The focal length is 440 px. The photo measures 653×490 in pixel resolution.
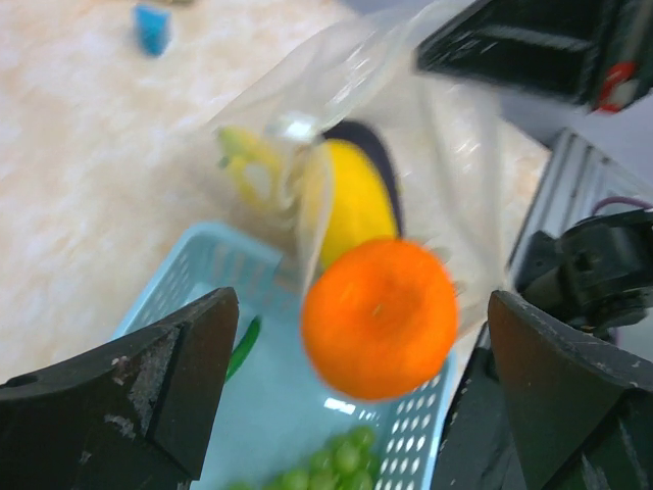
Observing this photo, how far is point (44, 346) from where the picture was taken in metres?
0.324

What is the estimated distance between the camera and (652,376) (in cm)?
7.3

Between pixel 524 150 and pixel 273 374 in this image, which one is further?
pixel 524 150

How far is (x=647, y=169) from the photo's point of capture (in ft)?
1.986

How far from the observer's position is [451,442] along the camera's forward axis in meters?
0.367

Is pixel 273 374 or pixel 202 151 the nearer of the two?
pixel 273 374

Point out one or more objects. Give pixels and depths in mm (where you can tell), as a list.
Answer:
- zip-top bag (449, 143): 235 mm
- orange (382, 317): 208 mm
- yellow oval fruit (353, 199): 274 mm
- banana (246, 168)
- dark eggplant (373, 149)
- blue basket (186, 281): 336 mm

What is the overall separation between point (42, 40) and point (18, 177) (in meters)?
0.157

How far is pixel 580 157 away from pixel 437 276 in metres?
0.515

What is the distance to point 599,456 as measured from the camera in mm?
75

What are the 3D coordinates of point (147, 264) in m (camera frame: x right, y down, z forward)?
(-0.145, 0.016, 0.369)

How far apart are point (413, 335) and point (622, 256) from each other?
234mm

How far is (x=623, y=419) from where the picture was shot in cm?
6.8

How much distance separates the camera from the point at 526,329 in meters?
0.109

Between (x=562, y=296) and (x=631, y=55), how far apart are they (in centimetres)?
27.4

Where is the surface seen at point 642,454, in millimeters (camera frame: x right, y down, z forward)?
(48, 32, 63)

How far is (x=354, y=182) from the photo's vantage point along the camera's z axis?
281mm
